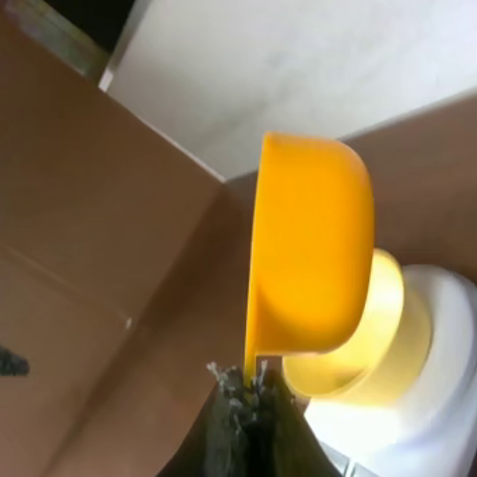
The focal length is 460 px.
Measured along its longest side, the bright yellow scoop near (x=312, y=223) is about 5 centimetres.
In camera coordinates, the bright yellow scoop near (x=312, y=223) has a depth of 10 centimetres.
